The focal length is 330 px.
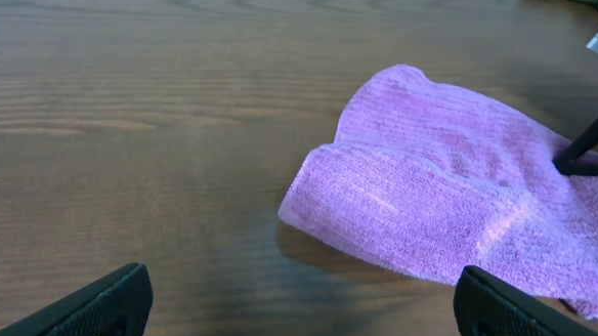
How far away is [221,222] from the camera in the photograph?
0.24 meters

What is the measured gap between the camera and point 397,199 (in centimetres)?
22.9

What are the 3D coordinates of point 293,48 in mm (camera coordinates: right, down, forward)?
(-7, -145, 402)

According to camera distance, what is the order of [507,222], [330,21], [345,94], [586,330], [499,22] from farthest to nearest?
[499,22]
[330,21]
[345,94]
[507,222]
[586,330]

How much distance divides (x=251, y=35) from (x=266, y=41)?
24 mm

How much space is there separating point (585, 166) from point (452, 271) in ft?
0.58

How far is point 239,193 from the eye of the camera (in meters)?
0.26

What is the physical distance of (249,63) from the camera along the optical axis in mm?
375

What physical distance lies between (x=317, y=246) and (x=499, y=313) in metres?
0.17

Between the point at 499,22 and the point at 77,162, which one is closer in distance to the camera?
the point at 77,162

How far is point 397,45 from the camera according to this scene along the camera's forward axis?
1.414 feet

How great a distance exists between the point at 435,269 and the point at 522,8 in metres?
0.55

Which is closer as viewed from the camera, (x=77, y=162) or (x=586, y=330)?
(x=586, y=330)

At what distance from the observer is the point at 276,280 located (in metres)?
0.22

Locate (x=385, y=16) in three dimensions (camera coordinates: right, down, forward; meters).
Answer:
(0.126, -0.220, 0.480)

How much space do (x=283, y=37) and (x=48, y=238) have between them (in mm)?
324

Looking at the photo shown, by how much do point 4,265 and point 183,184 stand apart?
0.12m

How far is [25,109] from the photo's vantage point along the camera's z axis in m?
0.30

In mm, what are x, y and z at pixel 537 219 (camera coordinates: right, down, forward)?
(182, 40, 251)

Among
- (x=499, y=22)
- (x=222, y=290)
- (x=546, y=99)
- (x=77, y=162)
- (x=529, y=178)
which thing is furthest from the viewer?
(x=499, y=22)

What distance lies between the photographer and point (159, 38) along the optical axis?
390mm

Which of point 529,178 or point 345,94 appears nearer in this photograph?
point 529,178

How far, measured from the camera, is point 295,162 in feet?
0.94
